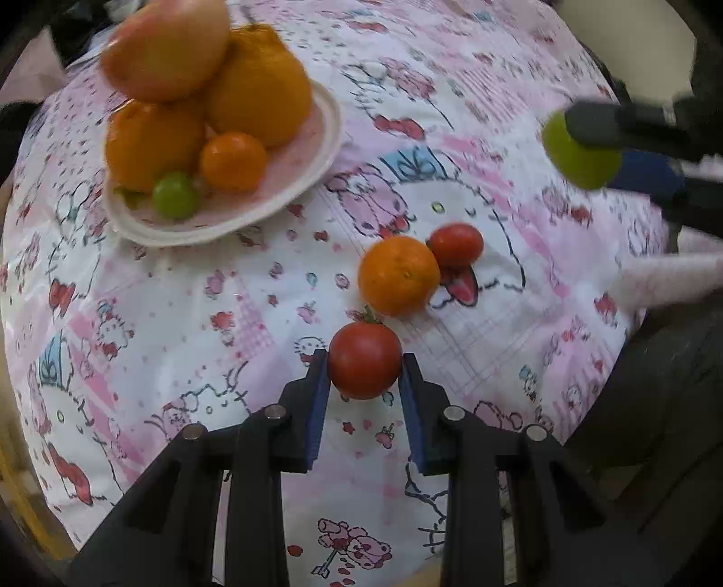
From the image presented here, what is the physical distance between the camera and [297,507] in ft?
0.37

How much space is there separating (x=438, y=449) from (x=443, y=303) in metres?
0.11

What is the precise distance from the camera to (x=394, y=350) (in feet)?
0.38

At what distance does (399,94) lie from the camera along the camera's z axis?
226 millimetres

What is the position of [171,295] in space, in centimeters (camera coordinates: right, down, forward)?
(-11.8, 0.4, 14.1)

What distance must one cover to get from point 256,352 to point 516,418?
0.525 feet

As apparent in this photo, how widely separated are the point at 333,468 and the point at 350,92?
299 mm

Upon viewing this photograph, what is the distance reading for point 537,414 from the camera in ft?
0.47

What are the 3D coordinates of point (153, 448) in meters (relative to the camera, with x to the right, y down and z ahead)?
(-0.123, 0.093, 0.108)

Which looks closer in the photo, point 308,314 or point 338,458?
point 338,458

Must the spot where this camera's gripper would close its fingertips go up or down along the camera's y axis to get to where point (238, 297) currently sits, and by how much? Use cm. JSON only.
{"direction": "up", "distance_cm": 3.0}

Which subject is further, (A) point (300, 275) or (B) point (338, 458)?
(A) point (300, 275)

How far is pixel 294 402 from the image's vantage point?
85 millimetres

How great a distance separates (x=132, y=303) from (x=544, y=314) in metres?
0.28

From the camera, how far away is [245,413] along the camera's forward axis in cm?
12.7

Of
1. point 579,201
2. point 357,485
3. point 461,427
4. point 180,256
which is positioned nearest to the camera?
point 461,427

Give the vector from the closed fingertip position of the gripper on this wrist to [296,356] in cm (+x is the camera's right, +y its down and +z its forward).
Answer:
(-3.6, 0.2, 1.5)

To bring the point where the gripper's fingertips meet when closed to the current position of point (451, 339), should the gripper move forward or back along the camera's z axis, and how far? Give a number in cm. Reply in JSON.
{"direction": "forward", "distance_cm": 3.0}

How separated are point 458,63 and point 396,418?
37.8cm

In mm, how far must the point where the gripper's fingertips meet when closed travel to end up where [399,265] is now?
50

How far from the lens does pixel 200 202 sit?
0.526 feet

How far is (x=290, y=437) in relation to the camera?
70mm

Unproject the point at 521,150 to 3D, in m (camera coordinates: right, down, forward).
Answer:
(0.156, -0.137, 0.218)

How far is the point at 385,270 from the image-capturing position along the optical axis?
0.14 metres

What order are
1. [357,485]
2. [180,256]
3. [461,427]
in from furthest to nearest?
[180,256] → [357,485] → [461,427]

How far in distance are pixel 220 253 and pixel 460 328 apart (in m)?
0.16

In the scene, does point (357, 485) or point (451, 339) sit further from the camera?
point (451, 339)
